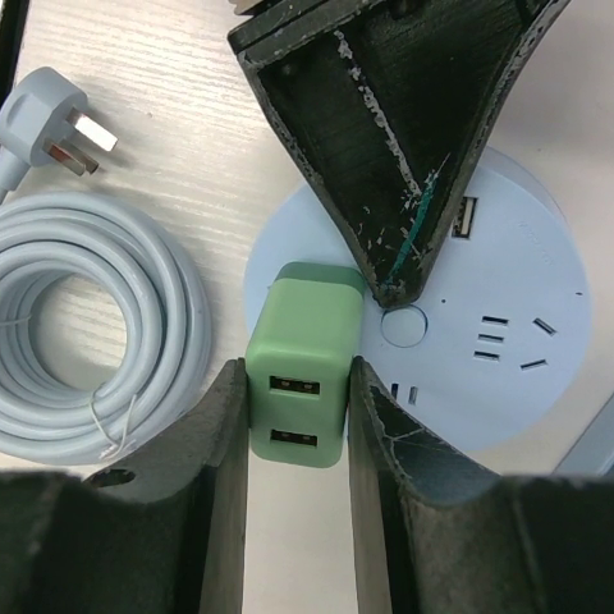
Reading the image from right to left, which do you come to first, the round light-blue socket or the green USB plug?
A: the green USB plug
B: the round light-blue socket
B
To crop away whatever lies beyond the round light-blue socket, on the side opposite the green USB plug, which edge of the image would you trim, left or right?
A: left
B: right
B
